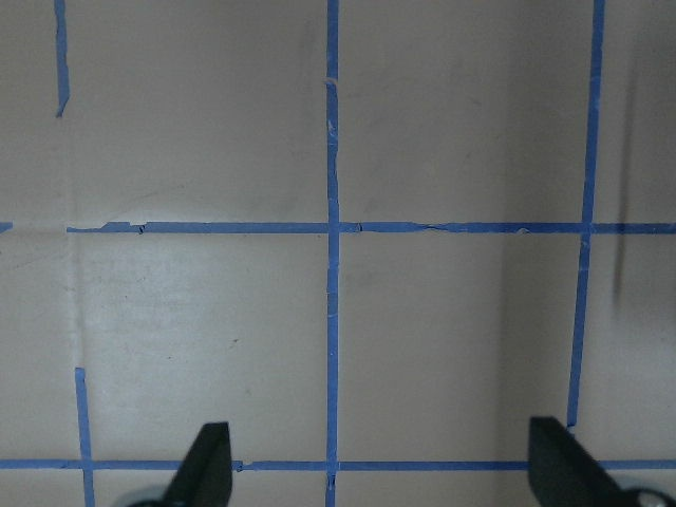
distance camera the point at (539, 36)
I need it in centimetres. Tell me briefly.
About 44 centimetres.
please estimate depth for the point at (477, 131)
I need it in centimetres. Tell me briefly.
Roughly 45 centimetres from the viewpoint.
Next, the distance between the point at (187, 49) and the point at (440, 38). I need it in centimetres. Tell me briefly.
Roughly 23 centimetres.
